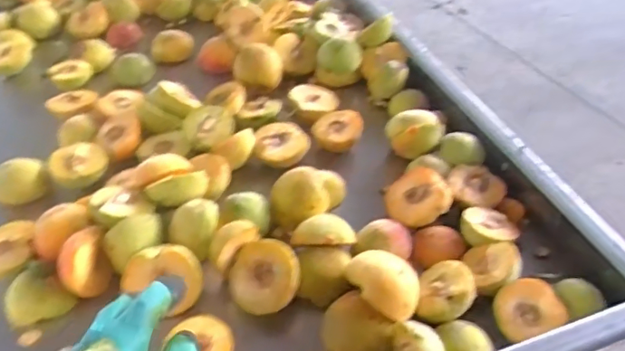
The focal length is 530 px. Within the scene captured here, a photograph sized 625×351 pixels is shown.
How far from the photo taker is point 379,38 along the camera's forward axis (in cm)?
77.6

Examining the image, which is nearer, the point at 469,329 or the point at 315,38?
the point at 469,329

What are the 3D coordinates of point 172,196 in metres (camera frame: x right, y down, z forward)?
(-0.143, 0.022, 0.538)

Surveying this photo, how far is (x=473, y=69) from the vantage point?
158.7 centimetres

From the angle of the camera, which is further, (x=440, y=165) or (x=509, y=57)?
(x=509, y=57)

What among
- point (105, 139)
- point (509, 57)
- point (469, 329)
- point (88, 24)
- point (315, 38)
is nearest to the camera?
point (469, 329)

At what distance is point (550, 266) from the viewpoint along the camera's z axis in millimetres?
550

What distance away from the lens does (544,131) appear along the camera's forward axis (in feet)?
4.440

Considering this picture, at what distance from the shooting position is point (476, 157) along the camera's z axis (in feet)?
1.963

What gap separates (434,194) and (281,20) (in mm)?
423

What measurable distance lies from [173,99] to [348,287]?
34.4 cm

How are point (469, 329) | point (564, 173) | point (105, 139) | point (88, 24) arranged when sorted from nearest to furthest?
1. point (469, 329)
2. point (105, 139)
3. point (88, 24)
4. point (564, 173)

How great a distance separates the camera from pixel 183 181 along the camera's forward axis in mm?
541

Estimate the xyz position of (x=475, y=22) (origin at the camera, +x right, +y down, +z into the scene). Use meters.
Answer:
(0.569, -0.534, 1.837)

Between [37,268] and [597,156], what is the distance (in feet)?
3.947

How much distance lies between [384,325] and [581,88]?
1.314 m

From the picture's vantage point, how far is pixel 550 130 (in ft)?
4.429

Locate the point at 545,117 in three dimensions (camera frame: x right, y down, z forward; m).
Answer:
(0.611, -0.153, 1.384)

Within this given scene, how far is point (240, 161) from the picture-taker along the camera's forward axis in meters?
0.612

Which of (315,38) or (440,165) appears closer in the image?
(440,165)

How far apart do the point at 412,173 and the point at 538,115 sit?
0.963m

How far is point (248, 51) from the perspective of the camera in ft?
2.390

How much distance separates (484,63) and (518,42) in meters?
0.263
